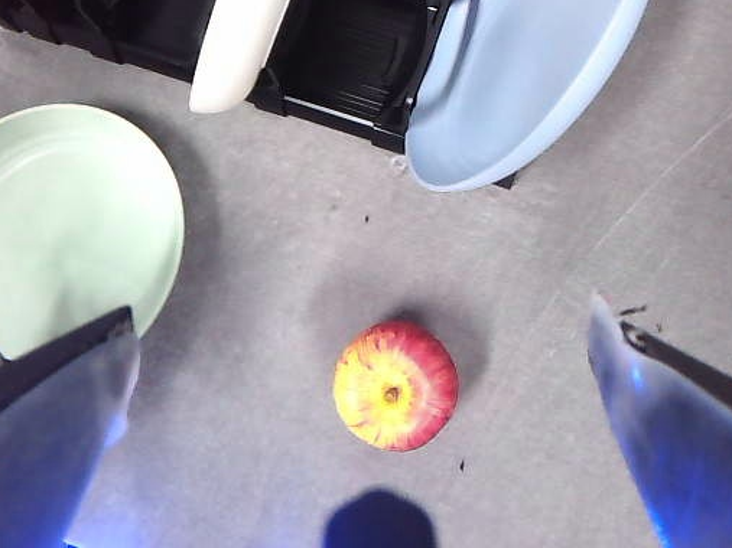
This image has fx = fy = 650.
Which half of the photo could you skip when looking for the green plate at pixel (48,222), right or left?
right

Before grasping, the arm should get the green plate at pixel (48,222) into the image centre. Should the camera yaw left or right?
left

